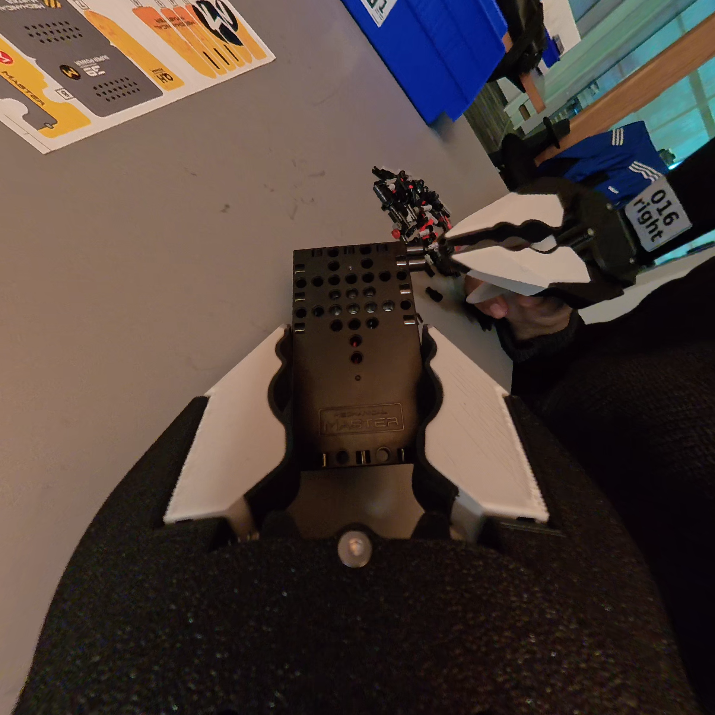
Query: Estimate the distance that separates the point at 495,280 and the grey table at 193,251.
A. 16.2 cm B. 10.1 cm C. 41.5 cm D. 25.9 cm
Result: A
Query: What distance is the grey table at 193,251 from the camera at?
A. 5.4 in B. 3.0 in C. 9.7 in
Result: A
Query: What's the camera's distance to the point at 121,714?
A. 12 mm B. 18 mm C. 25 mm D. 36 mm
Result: D
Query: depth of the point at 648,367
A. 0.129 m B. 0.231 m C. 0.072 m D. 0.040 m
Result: B
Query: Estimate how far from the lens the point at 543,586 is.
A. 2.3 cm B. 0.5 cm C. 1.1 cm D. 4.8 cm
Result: D
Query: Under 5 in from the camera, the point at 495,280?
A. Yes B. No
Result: B
